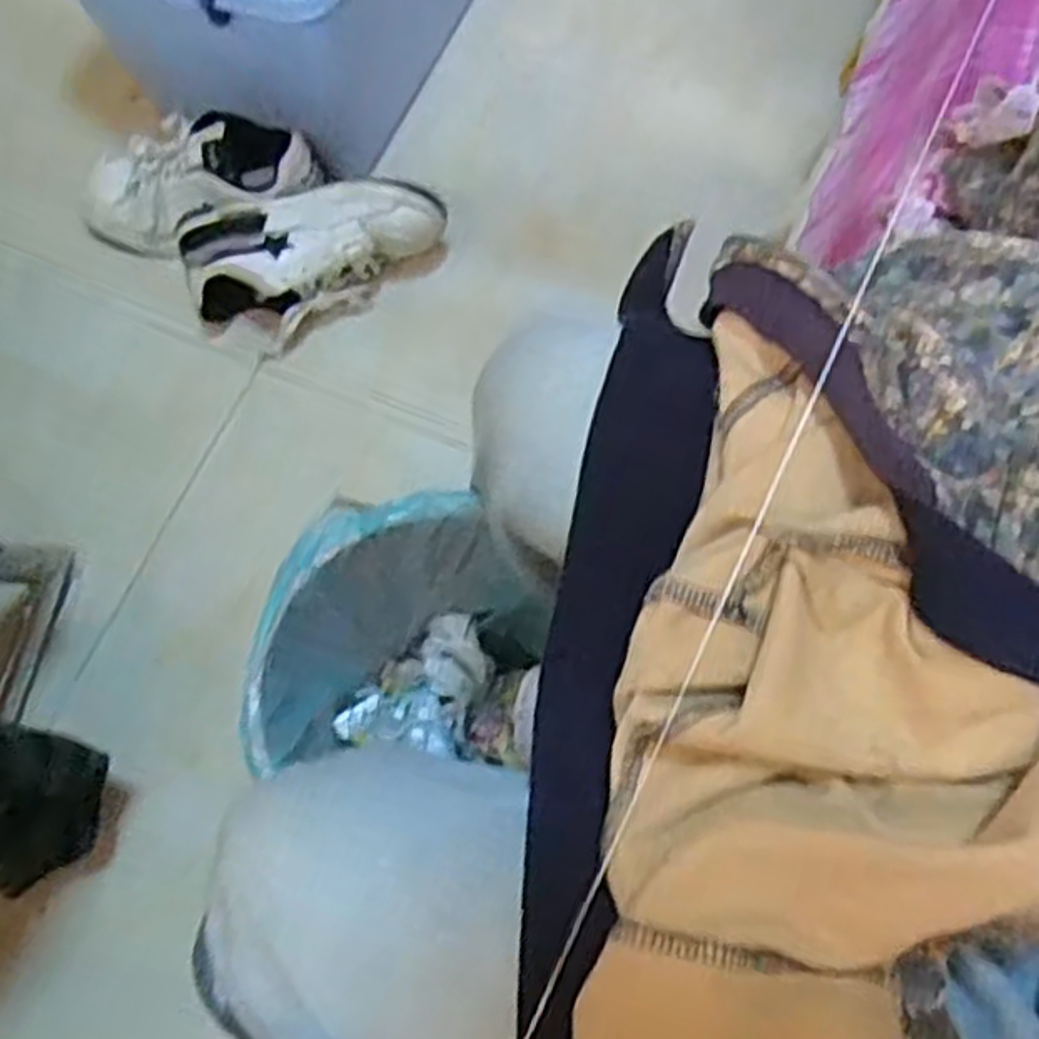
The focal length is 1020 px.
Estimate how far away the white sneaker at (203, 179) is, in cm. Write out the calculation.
Edge pixels: (94, 233), (296, 131)
Real size parallel to the image plane ≈ 24.0 cm
Size in pixels = √((296 − 94)² + (233 − 131)²) = 226 px
Depth = focal length × real size ÷ size in pixels = 1020 × 24.0 ÷ 226 = 108.3 cm
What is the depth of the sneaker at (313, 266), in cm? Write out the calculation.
Edge pixels: (186, 280), (447, 226)
Real size parallel to the image plane ≈ 27.4 cm
Size in pixels = √((447 − 186)² + (280 − 226)²) = 267 px
Depth = focal length × real size ÷ size in pixels = 1020 × 27.4 ÷ 267 = 104.7 cm
